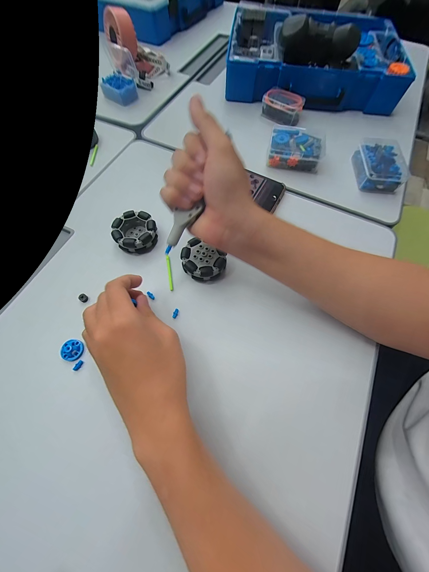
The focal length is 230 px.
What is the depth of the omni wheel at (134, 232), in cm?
33.1
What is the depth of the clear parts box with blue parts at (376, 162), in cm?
40.2
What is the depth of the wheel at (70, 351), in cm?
26.6
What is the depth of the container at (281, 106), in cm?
46.7
